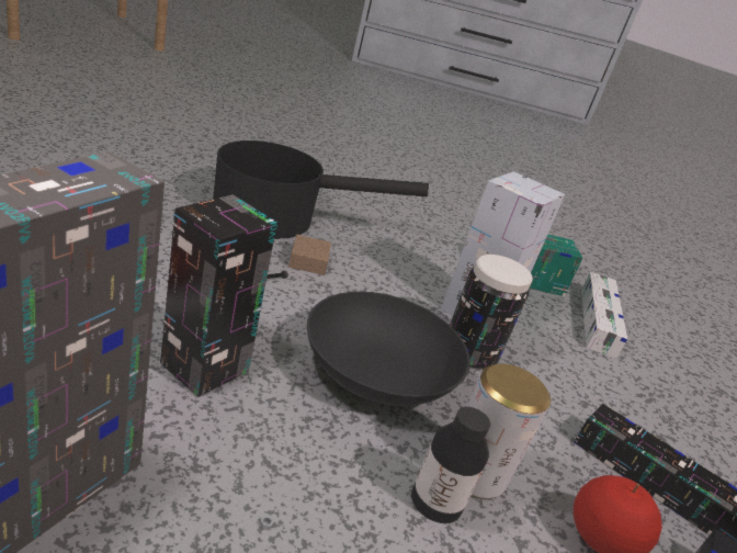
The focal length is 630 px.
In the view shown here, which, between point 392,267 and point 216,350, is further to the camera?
point 392,267

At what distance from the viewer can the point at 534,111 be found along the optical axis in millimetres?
2178

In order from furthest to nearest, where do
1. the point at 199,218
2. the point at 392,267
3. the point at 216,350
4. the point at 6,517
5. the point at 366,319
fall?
the point at 392,267, the point at 366,319, the point at 216,350, the point at 199,218, the point at 6,517

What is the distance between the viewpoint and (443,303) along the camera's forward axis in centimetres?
91.0

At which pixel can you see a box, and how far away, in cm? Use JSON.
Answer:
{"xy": [603, 315], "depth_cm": 94.2}

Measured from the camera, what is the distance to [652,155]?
2.016m

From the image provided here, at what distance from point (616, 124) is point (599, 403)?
1.733 metres

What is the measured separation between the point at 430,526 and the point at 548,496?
0.474ft

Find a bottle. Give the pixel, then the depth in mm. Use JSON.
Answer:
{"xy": [452, 466], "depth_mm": 554}

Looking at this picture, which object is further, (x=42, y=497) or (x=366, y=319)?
(x=366, y=319)

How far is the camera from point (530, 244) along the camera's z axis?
826 mm

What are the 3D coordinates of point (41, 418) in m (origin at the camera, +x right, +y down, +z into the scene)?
(-0.224, 0.097, 0.415)

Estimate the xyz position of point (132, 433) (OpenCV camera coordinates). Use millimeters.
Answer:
(-200, 133, 520)

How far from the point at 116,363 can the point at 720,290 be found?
3.719 feet

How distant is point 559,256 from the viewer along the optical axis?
100.8 cm

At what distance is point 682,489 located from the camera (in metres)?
0.670

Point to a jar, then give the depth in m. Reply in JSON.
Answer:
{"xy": [490, 307], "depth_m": 0.763}

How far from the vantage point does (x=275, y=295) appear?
2.756 feet

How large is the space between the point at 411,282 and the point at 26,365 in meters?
0.646

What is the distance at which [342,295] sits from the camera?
0.786 m
